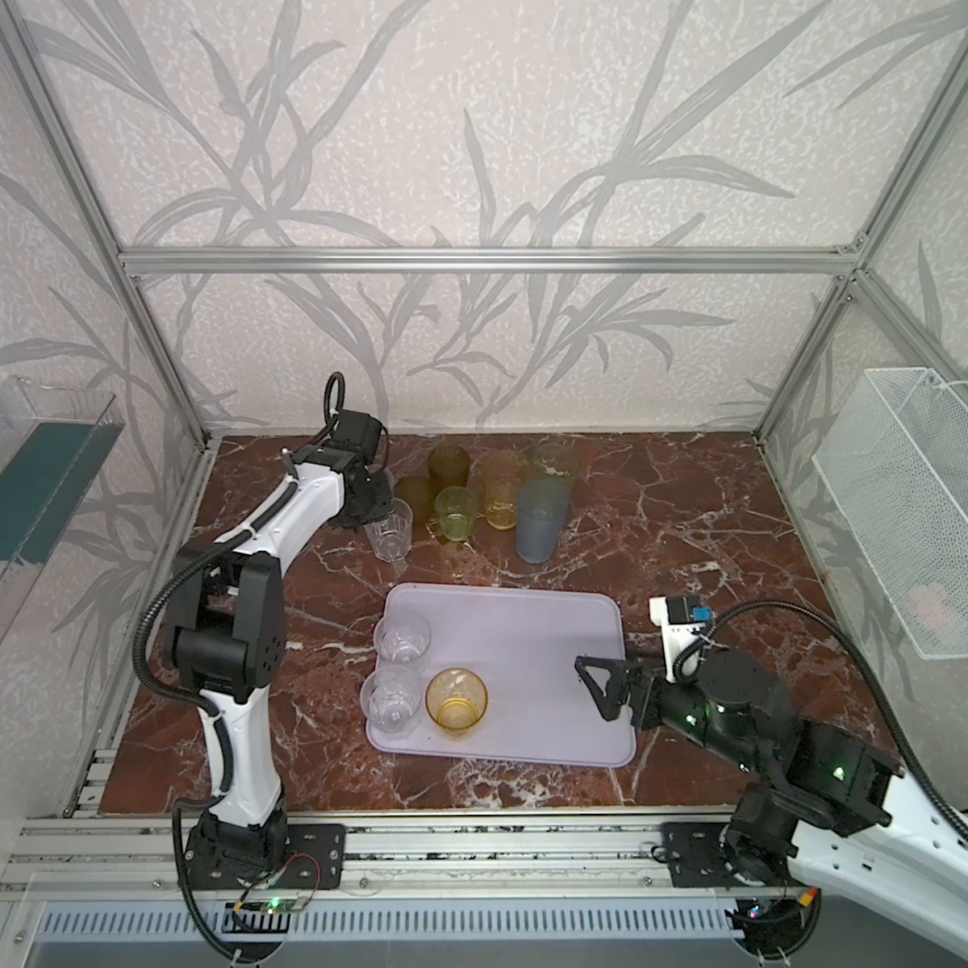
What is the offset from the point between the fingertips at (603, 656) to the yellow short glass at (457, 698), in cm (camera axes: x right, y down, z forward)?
-18.1, 10.0, 13.3
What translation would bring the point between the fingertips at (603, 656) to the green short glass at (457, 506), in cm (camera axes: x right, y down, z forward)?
-18.1, -17.4, 33.6
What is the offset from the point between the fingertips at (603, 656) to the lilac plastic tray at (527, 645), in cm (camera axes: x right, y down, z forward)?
-6.8, 4.9, 23.1
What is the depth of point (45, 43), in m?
0.750
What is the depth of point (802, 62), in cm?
78.2
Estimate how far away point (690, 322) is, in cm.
109.5
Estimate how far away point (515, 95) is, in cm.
80.9
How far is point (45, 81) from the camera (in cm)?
77.6
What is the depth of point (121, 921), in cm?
71.4
